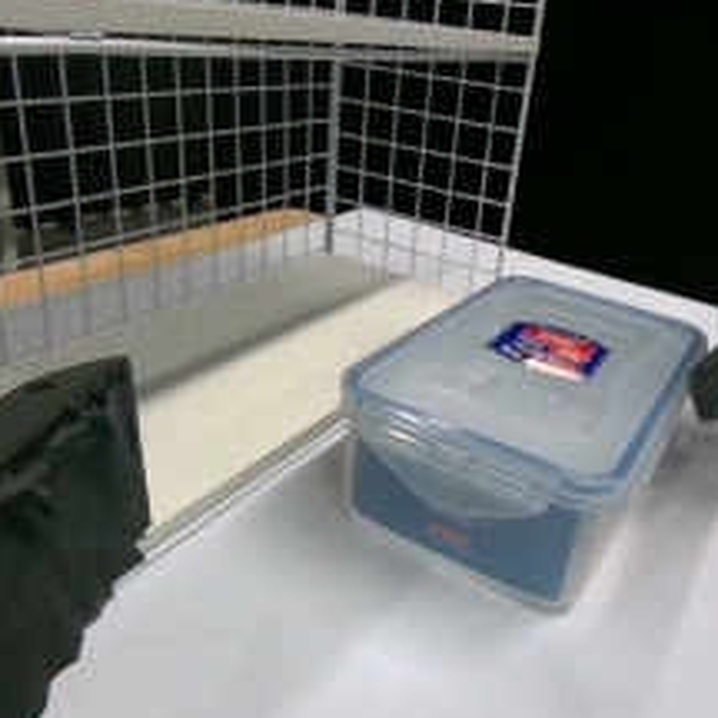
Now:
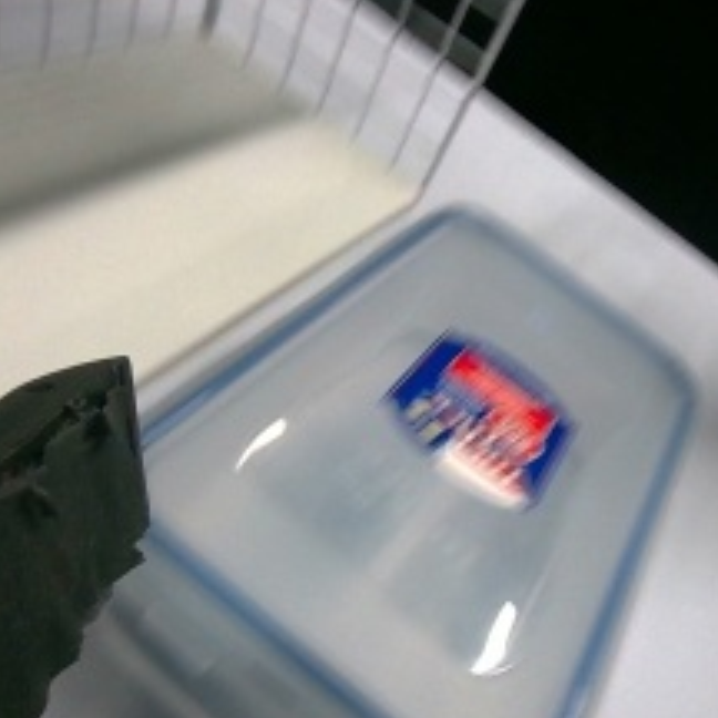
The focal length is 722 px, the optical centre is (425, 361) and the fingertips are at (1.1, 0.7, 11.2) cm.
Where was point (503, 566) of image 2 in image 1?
[576, 399]
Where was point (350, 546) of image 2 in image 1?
[483, 395]
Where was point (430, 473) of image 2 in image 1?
[521, 369]
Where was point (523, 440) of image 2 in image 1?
[575, 355]
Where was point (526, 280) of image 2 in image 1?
[563, 299]
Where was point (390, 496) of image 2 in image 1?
[500, 378]
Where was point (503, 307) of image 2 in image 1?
[548, 310]
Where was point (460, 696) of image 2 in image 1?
[564, 443]
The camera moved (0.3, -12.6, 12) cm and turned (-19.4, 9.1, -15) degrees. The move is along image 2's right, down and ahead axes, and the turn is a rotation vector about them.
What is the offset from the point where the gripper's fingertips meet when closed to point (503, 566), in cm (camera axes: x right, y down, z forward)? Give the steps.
Match in image 1: (576, 399)
Lens distortion: small
With the camera's turn undone = (576, 399) rotated by (19.4, -9.1, 15) degrees = (480, 177)
Parallax in y = 177 − 566 = -389 px
Pixels from centre = 177 − 361 = -184 px
Depth = (focal length × move down − pixels from centre × move ahead) ÷ parallax = (722 × (-12.6) − (-184) × 12) ÷ (-389) = (-9097.2 − (-2208)) ÷ (-389) = -6889.2 ÷ (-389) = 17.7 cm
Right of the camera = (x − centre x) × depth ÷ focal length = (503 − 425) × 17.7 ÷ 722 = 1.9 cm
Down from the camera = (y − centre y) × depth ÷ focal length = (566 − 361) × 17.7 ÷ 722 = 5.0 cm
From the fingertips = (right, down, depth) − fingertips = (1.9, 5.0, 17.7) − (1.1, 0.7, 11.2) = (0.8, 4.3, 6.5) cm
Between the fingers? no
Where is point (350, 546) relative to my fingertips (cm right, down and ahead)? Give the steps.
Match in image 1: (483, 395)
Lens distortion: small
With the camera's turn undone = (483, 395) rotated by (19.4, -9.1, 15) degrees = (390, 146)
Parallax in y = 146 − 546 = -400 px
Pixels from centre = 146 − 361 = -215 px
Depth = (focal length × move down − pixels from centre × move ahead) ÷ parallax = (722 × (-12.6) − (-215) × 12) ÷ (-400) = (-9097.2 − (-2580)) ÷ (-400) = -6517.2 ÷ (-400) = 16.3 cm
Right of the camera = (x − centre x) × depth ÷ focal length = (350 − 425) × 16.3 ÷ 722 = -1.7 cm
Down from the camera = (y − centre y) × depth ÷ focal length = (546 − 361) × 16.3 ÷ 722 = 4.2 cm
From the fingertips = (right, down, depth) − fingertips = (-1.7, 4.2, 16.3) − (1.1, 0.7, 11.2) = (-2.8, 3.5, 5.1) cm
Between the fingers? no
